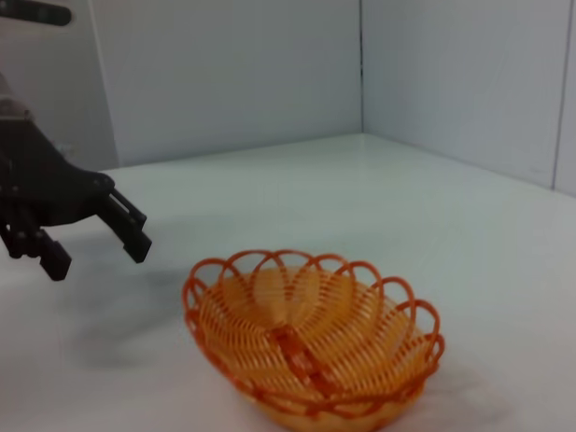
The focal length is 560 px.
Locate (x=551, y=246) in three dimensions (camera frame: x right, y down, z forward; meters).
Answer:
(0.218, 0.025, 0.468)

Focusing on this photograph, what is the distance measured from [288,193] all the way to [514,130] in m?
0.266

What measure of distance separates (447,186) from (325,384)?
0.395 m

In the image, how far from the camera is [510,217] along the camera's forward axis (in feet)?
1.750

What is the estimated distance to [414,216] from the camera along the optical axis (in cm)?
55.1

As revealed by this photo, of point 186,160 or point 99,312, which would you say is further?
point 186,160

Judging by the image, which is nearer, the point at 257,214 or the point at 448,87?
the point at 257,214

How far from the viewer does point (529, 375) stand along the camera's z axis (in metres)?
0.309

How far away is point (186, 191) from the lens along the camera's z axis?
68.0 cm

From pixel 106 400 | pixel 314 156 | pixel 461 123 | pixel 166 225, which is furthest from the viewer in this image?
pixel 314 156

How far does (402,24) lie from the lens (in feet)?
2.615

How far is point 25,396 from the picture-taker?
1.051ft

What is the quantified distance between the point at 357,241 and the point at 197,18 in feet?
1.528

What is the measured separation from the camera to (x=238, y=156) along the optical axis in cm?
84.1

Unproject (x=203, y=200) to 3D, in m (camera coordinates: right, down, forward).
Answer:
(-0.095, -0.018, 0.643)

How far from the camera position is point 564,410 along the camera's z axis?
281 millimetres

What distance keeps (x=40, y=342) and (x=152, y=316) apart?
0.071 m
